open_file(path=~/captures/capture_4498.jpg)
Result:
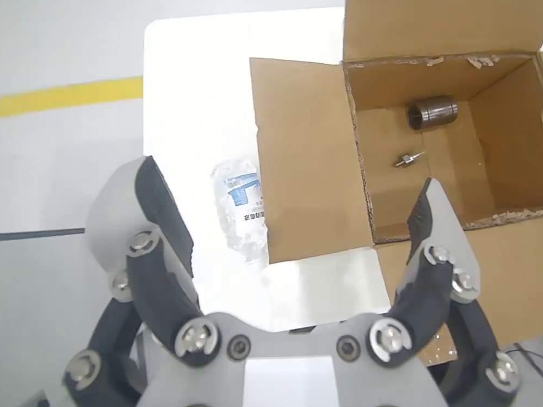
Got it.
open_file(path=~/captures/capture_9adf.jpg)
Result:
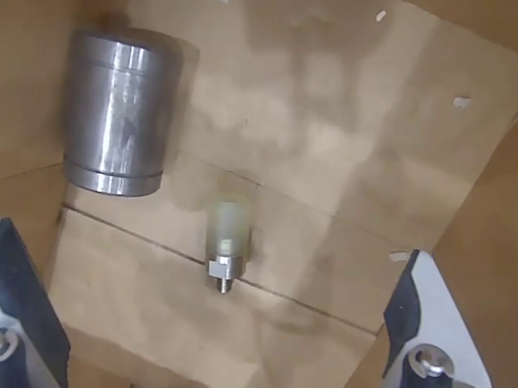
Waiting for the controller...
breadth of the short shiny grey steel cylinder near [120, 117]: 0.05 m
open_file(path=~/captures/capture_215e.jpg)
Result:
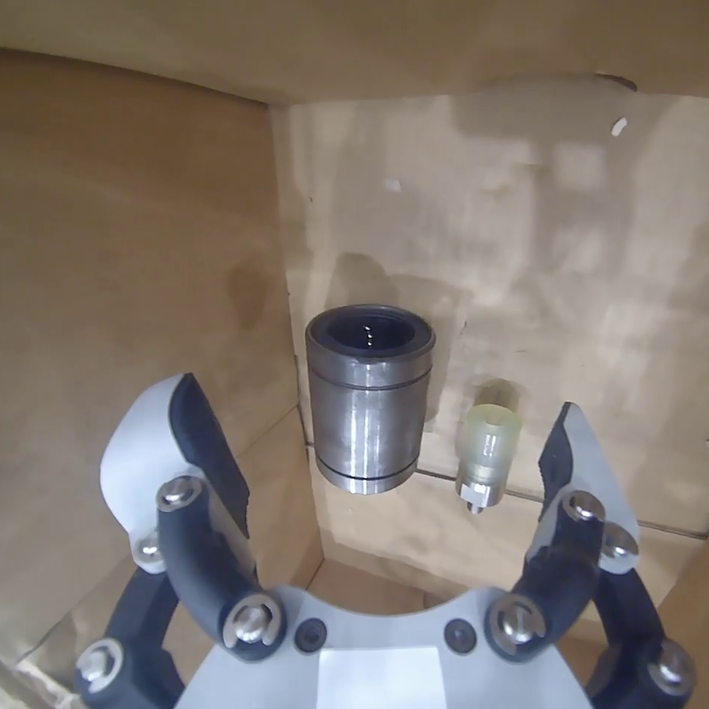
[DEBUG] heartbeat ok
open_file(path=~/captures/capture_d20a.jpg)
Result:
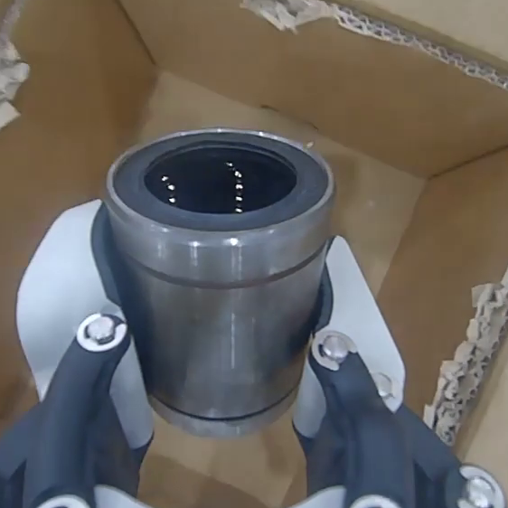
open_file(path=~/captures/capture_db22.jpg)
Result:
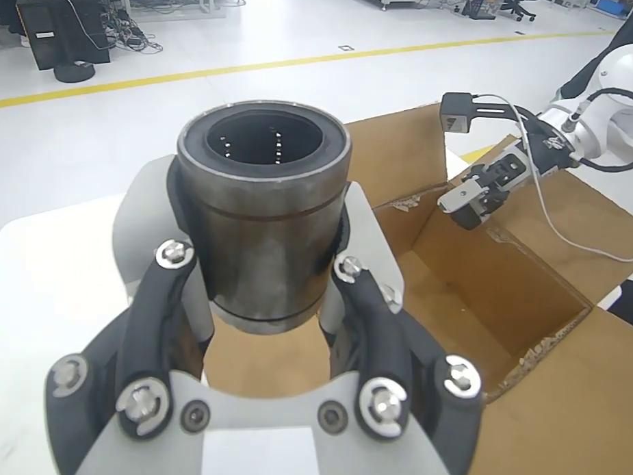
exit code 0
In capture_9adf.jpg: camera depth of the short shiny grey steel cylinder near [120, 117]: 0.17 m
